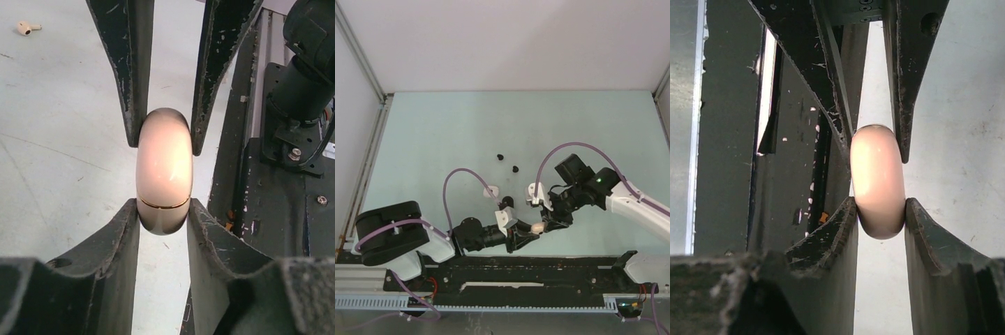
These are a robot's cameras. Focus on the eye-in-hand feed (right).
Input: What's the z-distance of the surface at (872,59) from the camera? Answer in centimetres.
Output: 25.8
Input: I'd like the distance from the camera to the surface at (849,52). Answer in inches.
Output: 10.4
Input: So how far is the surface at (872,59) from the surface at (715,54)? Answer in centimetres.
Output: 14.8
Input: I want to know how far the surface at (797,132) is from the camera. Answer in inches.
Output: 11.1
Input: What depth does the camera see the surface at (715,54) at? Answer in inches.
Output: 11.7
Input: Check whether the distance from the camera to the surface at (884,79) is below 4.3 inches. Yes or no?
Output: no
